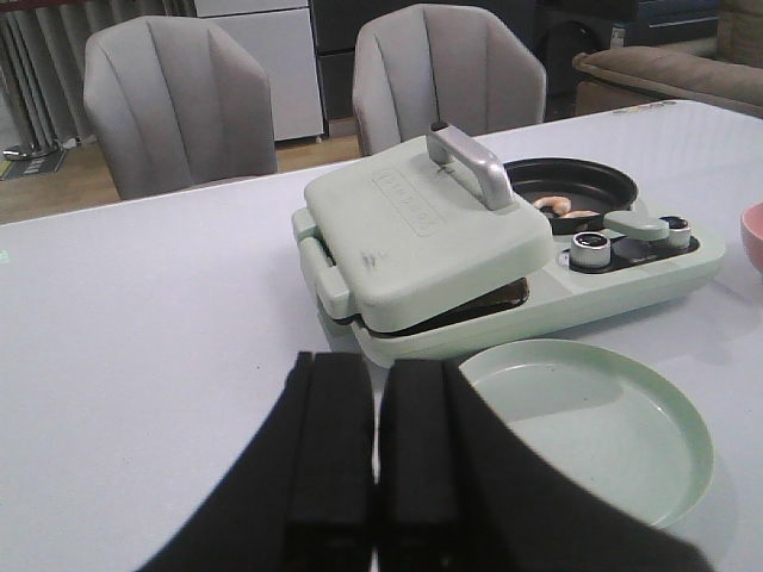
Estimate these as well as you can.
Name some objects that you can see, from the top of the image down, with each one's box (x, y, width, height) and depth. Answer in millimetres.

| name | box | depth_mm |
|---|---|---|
| gray upholstered chair | [353, 5, 193, 150] | 1443 |
| gray upholstered chair | [85, 17, 193, 182] | 1666 |
| brown cushion | [573, 46, 190, 71] | 1646 |
| white electric grill | [292, 124, 432, 242] | 467 |
| black frying pan | [504, 157, 134, 78] | 653 |
| shrimp | [533, 195, 38, 21] | 614 |
| light green plate | [460, 340, 253, 188] | 426 |

